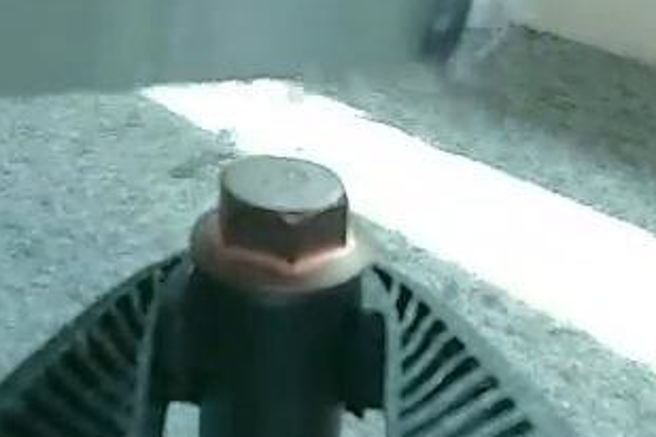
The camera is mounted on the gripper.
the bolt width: 0.015 m
